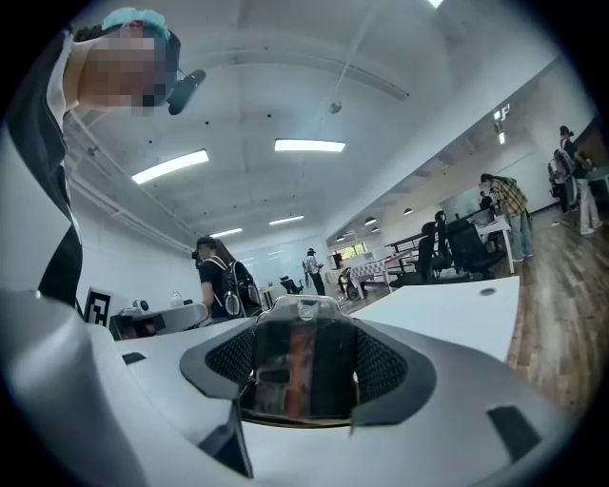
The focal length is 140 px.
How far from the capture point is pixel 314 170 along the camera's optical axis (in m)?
3.85

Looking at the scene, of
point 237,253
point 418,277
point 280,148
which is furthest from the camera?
point 237,253

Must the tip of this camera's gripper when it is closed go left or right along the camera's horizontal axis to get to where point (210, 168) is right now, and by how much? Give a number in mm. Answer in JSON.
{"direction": "left", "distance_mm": 2055}

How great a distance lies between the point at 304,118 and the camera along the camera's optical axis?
2159 millimetres

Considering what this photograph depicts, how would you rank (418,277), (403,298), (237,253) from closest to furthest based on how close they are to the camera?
1. (403,298)
2. (418,277)
3. (237,253)

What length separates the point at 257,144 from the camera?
247.0cm

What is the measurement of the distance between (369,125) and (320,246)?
4.37 m

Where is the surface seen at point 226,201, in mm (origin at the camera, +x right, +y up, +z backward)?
(-2369, 1387, -3983)

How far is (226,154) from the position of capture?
2.44 meters

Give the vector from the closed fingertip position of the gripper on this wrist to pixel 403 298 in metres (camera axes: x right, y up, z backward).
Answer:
(0.475, -0.191, -0.471)

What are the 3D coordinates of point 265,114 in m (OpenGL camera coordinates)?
(-0.653, 2.242, -1.890)

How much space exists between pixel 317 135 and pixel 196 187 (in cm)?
312.4

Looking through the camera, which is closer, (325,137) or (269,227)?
(325,137)

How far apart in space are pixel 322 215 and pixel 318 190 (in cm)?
128.4

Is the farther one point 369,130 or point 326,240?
point 326,240

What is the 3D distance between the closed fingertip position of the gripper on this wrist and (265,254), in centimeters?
545.2

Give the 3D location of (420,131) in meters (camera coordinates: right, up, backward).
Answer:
(2.078, 2.066, -1.744)

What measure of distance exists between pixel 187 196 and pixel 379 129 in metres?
4.94

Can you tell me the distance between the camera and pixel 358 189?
147.46 inches

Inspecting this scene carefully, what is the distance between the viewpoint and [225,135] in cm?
200.6

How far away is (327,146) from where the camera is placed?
206.7 cm

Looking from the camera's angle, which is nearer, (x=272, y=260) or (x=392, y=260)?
(x=392, y=260)

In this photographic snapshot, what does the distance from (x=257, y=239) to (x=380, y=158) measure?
4.75 meters

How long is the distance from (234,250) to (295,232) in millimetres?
2471

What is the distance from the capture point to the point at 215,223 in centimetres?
469.4

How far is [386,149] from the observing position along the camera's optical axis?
2533 mm

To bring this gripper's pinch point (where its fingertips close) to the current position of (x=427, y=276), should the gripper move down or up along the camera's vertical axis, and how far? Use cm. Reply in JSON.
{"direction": "down", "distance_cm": 31.4}
